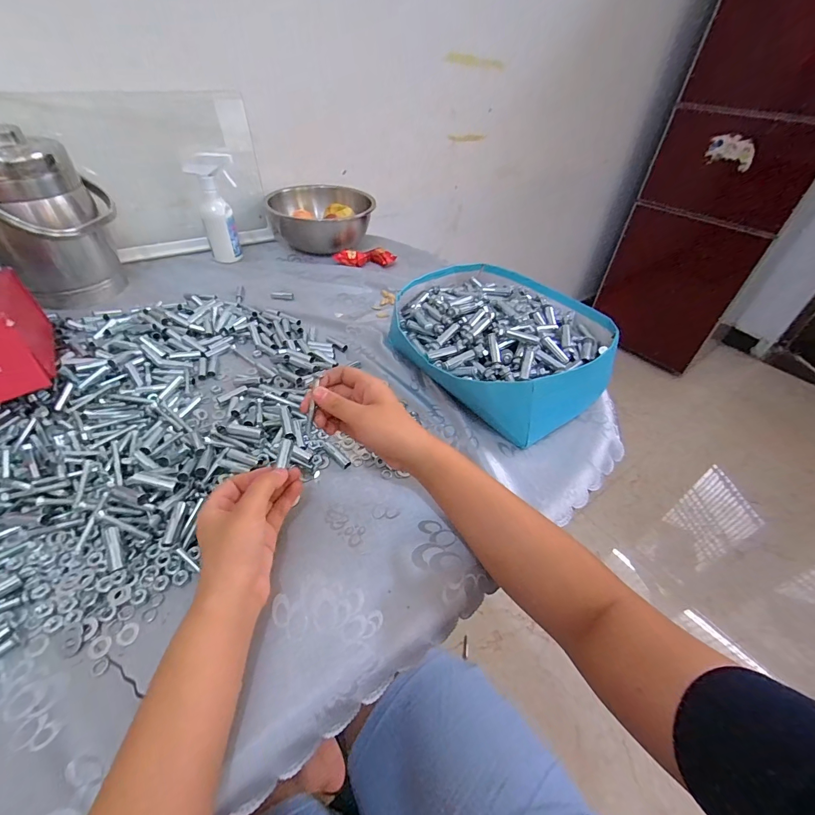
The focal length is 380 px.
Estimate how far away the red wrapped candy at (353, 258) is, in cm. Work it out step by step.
Edges: (332, 256), (369, 260)
True size ~ 7.9 cm
Size in the image = sqrt((369 - 332)**2 + (260 - 256)**2) = 37 px
Depth = focal length * true size / size in the image = 380 * 7.9 / 37 = 81.1 cm
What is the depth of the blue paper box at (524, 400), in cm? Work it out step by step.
Edges: (415, 279), (583, 412)
True size ~ 30.9 cm
Size in the image = sqrt((583 - 415)**2 + (412 - 279)**2) = 214 px
Depth = focal length * true size / size in the image = 380 * 30.9 / 214 = 54.9 cm
